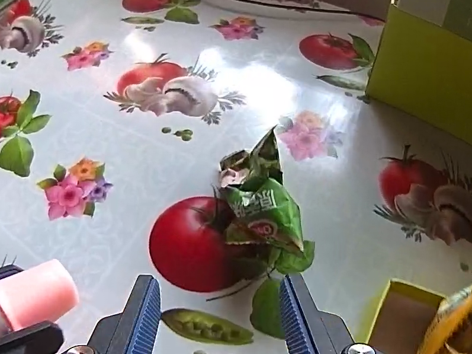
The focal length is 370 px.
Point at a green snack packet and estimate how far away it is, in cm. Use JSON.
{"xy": [266, 212], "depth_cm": 19.6}
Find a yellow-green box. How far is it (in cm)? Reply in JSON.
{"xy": [463, 60], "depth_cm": 22.5}
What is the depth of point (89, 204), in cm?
24.8
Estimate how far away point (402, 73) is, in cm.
27.1
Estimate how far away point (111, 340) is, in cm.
8.6
